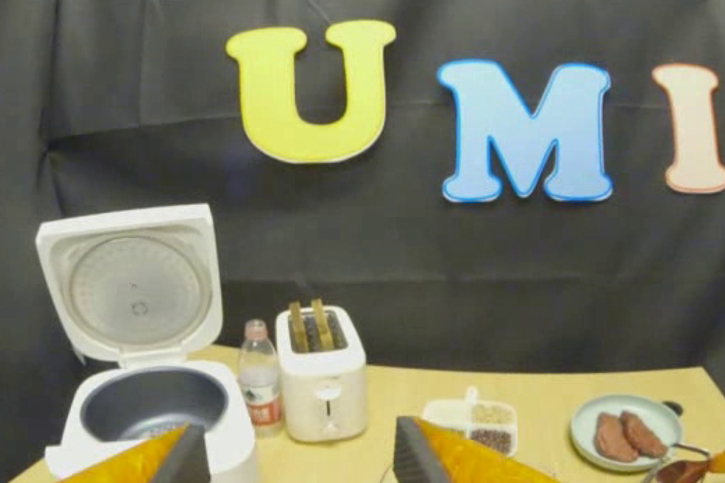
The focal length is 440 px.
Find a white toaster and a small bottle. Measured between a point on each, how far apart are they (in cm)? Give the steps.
White toaster: pixel (322, 366), depth: about 63.1 cm
Small bottle: pixel (259, 375), depth: about 66.2 cm
Difference across the image: about 10.0 cm
Depth difference = 66.2 - 63.1 = 3.1 cm
Distance = sqrt(difference across the image^2 + depth difference^2) = sqrt(10.0^2 + 3.1^2) = 10.5 cm
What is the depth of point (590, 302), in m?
0.813
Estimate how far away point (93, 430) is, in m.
0.509
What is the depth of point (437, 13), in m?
0.772
